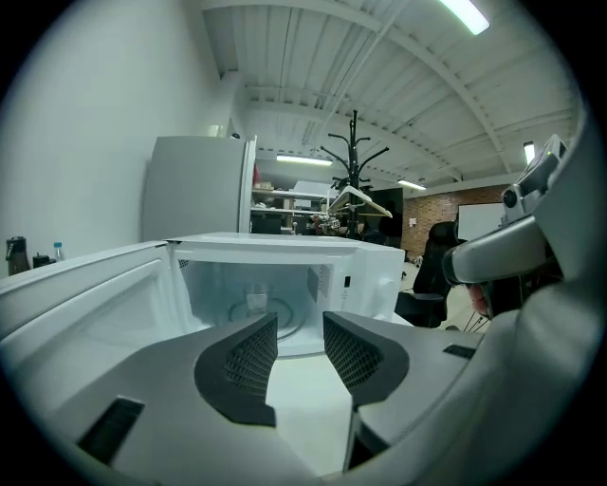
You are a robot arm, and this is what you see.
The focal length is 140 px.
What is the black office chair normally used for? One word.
Sitting
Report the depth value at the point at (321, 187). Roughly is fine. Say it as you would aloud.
three hundred seventy-eight centimetres
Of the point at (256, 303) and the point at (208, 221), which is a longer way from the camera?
the point at (208, 221)
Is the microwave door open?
Yes, the microwave door is open.
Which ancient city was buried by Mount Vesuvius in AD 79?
Pompeii was buried by the eruption of Mount Vesuvius in AD 79.
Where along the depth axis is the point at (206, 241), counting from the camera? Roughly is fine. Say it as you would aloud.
twenty-one centimetres
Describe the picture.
A gripper with dark textured pads faces an open white microwave in a room with a coat stand, a black chair and shelves in the background.
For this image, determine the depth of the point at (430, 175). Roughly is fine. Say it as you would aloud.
three hundred nine centimetres
